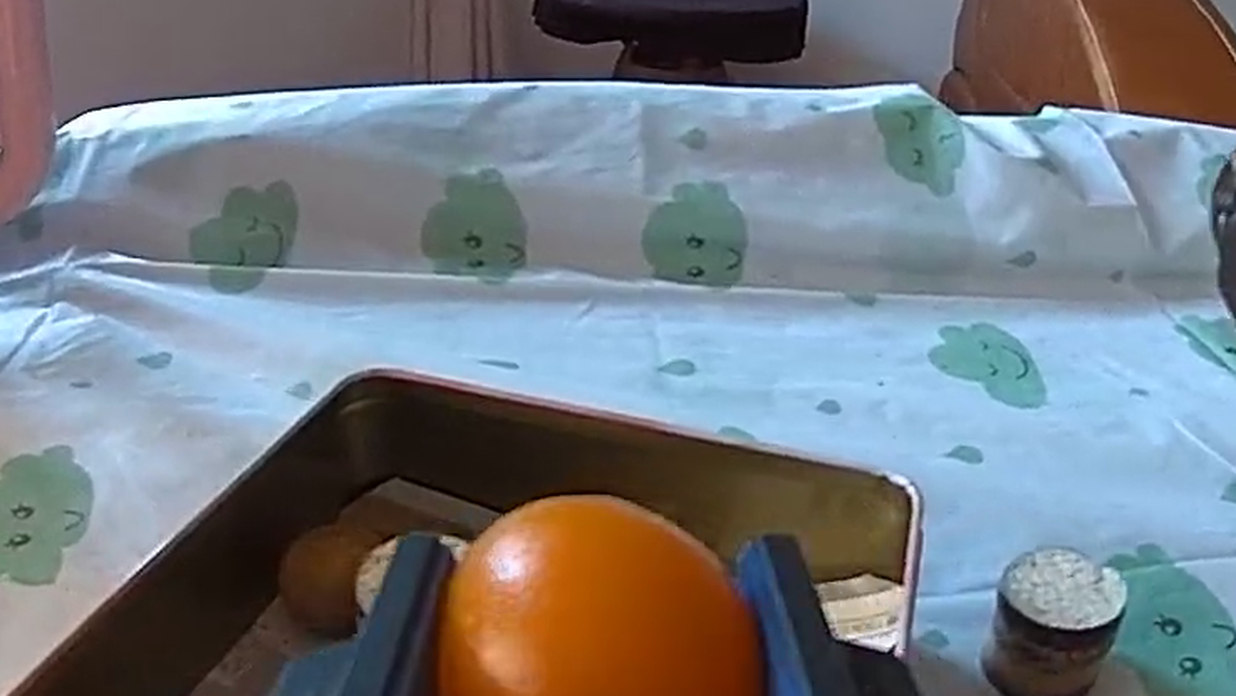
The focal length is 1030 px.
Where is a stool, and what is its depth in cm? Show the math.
Location: (671, 15)
Endpoints: (533, 18), (808, 32)
Size in pixels = sqrt((808 - 533)**2 + (32 - 18)**2) = 275 px
True size ~ 58.1 cm
Distance = focal length * true size / size in pixels = 1030 * 58.1 / 275 = 217.6 cm
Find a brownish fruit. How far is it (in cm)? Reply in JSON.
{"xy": [324, 577], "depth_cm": 22.6}
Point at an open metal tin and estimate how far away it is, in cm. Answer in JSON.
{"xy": [626, 435], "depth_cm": 25.0}
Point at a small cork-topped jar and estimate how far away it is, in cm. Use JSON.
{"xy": [1057, 628], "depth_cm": 20.9}
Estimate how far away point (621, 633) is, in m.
0.097
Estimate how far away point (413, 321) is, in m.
0.379
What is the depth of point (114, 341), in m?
0.361
